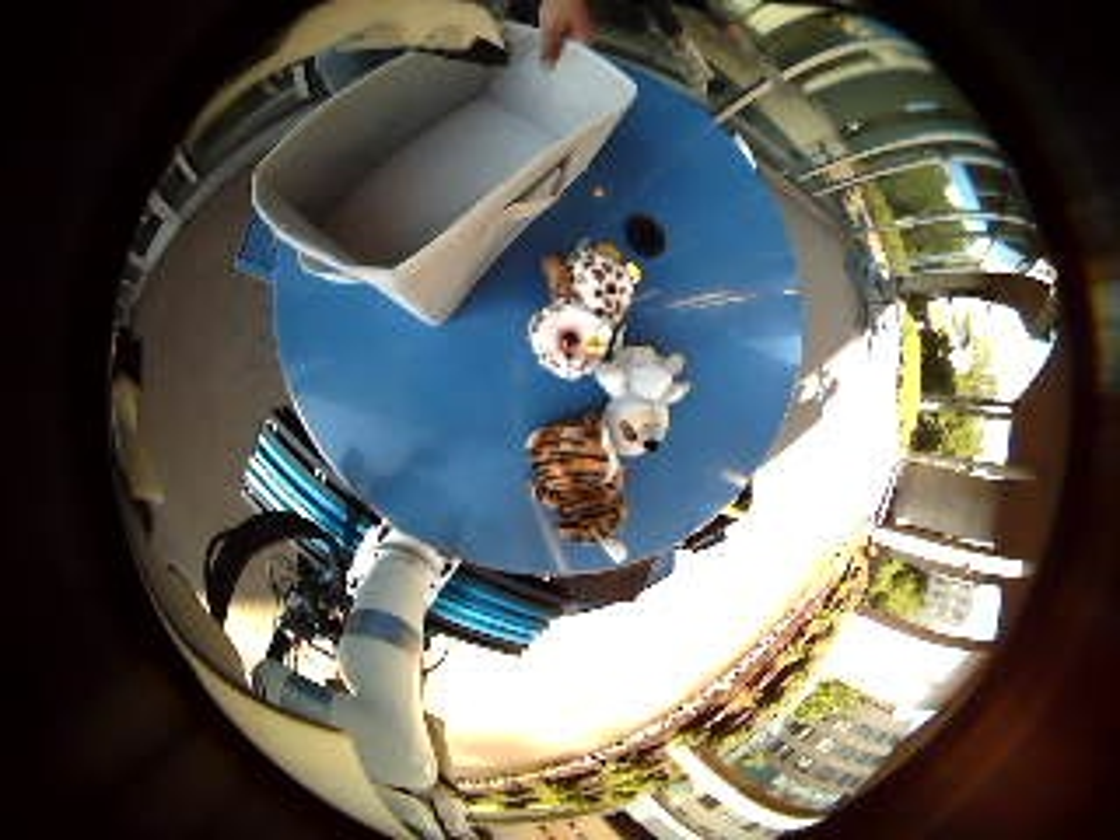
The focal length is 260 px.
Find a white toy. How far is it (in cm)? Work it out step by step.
Pixel: (638, 379)
Opposite edges: (637, 349), (654, 449)
Apparent span = √((654 - 637)² + (449 - 349)²) = 101 px
Real span ≈ 13.2 cm
Depth = focal length × real span / apparent span = 260 × 13.2 / 101 = 34.0 cm
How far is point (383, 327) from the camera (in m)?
0.255
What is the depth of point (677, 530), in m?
0.445
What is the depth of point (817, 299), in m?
2.207
